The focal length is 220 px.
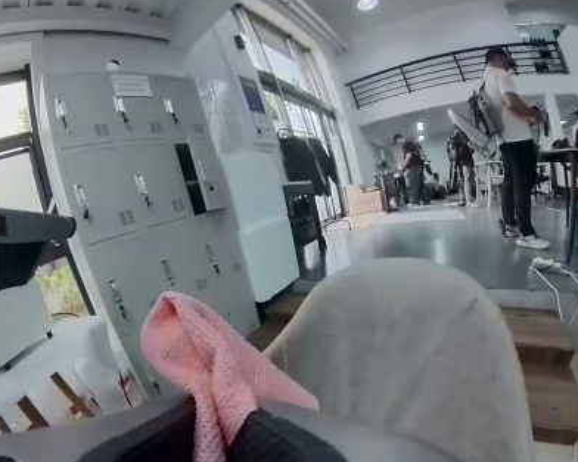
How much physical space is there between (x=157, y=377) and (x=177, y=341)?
1.107 metres

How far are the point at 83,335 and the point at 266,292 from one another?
46.72 inches

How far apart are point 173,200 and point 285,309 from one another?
1.010 m

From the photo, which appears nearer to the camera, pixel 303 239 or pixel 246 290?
pixel 246 290

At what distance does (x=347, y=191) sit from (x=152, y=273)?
4569mm

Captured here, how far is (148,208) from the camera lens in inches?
36.40

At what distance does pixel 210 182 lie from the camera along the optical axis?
117.9 cm

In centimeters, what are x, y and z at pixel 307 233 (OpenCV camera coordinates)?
(19.0, 2.9, 238.3)

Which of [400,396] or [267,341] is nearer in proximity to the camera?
[400,396]

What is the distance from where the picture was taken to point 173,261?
39.07 inches

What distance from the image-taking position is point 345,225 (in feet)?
12.513

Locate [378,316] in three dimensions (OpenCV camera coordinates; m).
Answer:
(0.124, 0.107, 0.289)

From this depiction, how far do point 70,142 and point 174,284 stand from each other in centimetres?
83.0

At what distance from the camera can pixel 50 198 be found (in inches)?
36.61

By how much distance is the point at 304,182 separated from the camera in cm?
232.8

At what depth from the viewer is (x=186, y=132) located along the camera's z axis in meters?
1.178

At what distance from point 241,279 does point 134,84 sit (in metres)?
1.294

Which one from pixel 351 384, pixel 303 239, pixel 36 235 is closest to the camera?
pixel 36 235

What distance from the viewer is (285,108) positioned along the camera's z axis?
3.617 m

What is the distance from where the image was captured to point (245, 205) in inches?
56.69

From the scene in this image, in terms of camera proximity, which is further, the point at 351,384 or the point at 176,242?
the point at 176,242

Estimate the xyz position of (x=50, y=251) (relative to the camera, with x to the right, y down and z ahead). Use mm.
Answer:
(-1494, 38, 906)

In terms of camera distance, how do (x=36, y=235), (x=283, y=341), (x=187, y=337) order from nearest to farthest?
(x=187, y=337) < (x=36, y=235) < (x=283, y=341)
